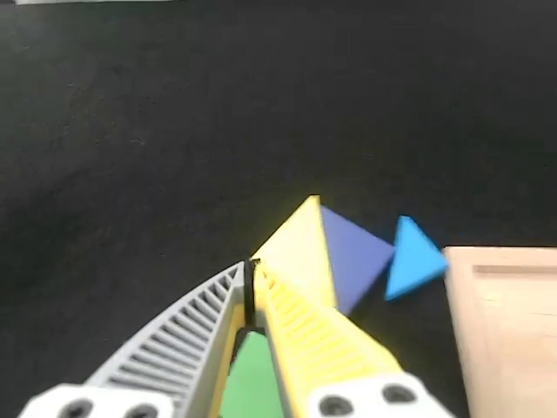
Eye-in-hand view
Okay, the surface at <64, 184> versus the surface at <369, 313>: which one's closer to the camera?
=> The surface at <369, 313>.
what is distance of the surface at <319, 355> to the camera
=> 88 millimetres.
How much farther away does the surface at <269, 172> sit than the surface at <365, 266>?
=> 50 millimetres.
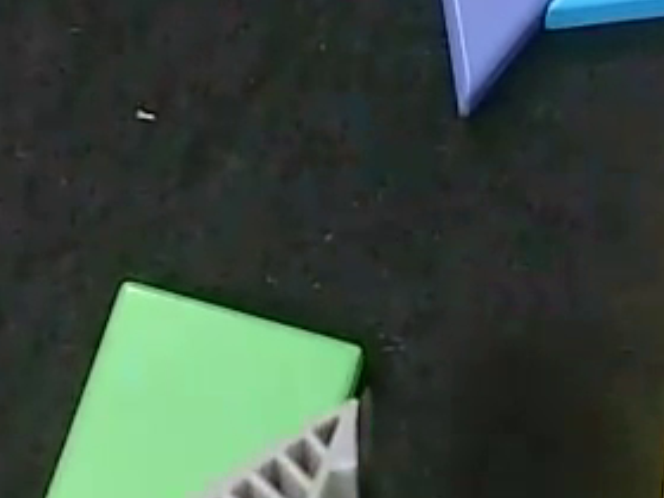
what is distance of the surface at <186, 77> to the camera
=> 170 millimetres.
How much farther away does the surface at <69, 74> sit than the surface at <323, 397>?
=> 24 millimetres.
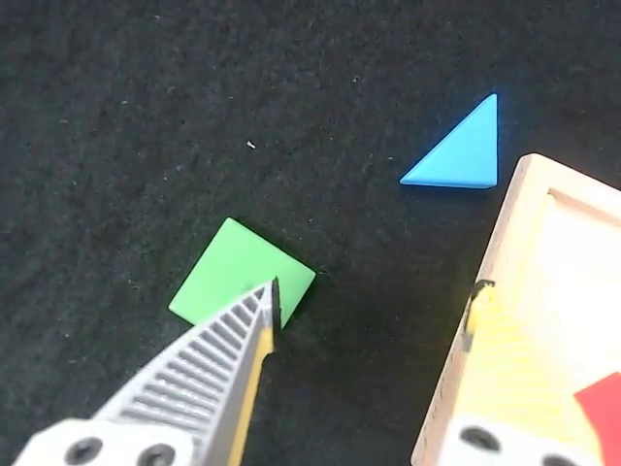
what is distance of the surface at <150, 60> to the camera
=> 156 millimetres.
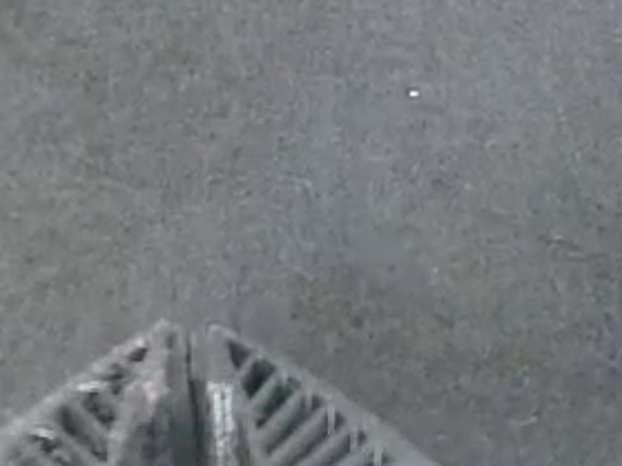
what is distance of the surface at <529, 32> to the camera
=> 190 millimetres.
